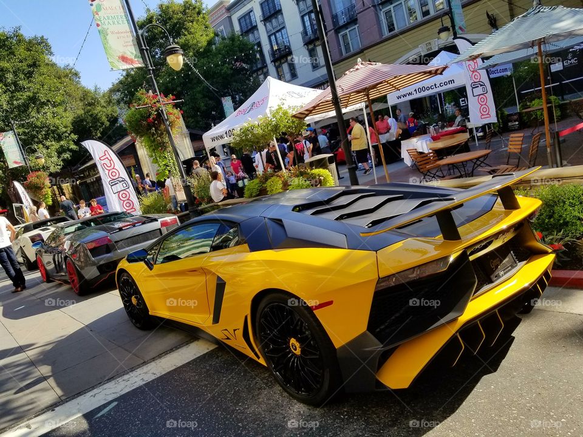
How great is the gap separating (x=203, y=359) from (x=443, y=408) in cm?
228

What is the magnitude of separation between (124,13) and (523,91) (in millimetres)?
15521

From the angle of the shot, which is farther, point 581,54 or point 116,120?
point 116,120

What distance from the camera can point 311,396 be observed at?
2.76 metres

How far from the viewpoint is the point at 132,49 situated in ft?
32.2

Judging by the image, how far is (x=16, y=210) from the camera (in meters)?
27.6

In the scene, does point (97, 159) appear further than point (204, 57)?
No

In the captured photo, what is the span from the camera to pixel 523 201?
3176 mm

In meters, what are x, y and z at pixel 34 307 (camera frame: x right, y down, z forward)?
(-4.63, 1.60, 7.63)

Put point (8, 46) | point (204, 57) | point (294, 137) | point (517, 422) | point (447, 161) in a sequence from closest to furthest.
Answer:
point (517, 422)
point (447, 161)
point (294, 137)
point (8, 46)
point (204, 57)

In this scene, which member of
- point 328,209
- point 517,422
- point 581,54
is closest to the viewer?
point 517,422

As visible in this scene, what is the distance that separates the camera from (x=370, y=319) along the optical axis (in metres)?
2.38

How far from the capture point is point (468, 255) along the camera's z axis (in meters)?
2.50

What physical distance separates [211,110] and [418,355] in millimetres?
36228

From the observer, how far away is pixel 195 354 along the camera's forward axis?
4.19 meters

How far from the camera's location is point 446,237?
2.46 metres

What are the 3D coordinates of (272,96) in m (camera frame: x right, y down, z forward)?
(-0.49, -3.22, 11.20)

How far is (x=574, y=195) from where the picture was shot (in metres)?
4.38

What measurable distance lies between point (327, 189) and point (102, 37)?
796cm

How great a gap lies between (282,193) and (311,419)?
1.97 meters

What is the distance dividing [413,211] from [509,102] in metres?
18.2

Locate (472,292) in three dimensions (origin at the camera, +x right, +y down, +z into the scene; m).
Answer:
(1.02, 0.42, 2.40)
